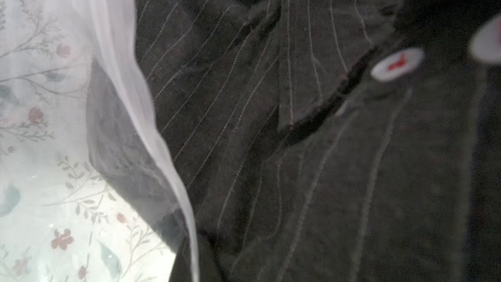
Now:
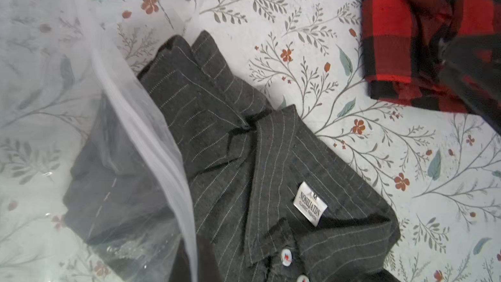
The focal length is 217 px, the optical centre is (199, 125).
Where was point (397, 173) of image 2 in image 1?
hidden
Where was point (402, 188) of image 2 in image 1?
hidden
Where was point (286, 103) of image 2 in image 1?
hidden
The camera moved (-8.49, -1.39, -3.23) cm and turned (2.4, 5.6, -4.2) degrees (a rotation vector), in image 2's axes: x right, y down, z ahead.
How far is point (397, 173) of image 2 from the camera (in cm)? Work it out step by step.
Same point in image 1: hidden, so can't triangulate
Depth ≈ 23.5 cm
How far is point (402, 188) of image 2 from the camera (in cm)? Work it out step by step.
Same point in image 1: hidden, so can't triangulate
Depth ≈ 23.6 cm
